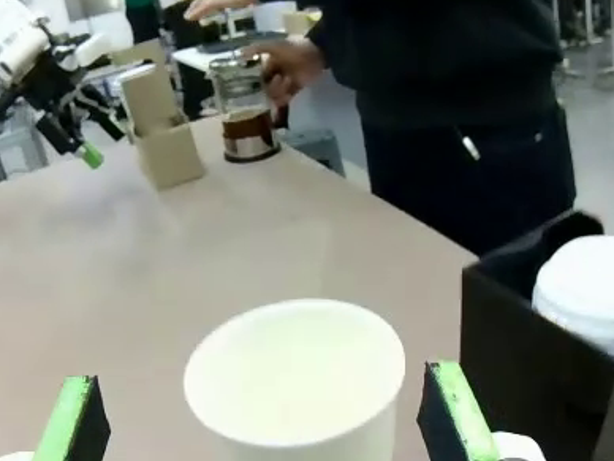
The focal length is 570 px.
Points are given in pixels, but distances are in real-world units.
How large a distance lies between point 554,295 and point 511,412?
0.071 meters

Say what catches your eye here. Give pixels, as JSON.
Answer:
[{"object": "cup", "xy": [298, 430]}]

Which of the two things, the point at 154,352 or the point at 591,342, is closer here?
the point at 591,342

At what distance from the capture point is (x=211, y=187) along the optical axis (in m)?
0.860

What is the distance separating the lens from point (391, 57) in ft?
2.222

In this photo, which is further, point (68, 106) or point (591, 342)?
point (68, 106)

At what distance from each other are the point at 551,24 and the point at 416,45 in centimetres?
17.8

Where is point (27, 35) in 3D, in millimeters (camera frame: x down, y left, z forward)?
(-262, 364, 670)

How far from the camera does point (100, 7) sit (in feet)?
19.072

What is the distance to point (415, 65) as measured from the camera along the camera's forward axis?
2.175 feet

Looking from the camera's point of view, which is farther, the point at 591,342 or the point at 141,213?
the point at 141,213

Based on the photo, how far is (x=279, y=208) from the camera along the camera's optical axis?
29.55 inches

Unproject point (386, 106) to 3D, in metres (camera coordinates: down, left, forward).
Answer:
(-0.157, -0.105, 0.725)

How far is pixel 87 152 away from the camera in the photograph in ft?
2.428

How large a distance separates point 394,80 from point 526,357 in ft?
1.567

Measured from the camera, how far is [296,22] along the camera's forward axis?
212.1 centimetres

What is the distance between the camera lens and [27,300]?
0.623 m

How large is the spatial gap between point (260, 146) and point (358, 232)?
0.341m
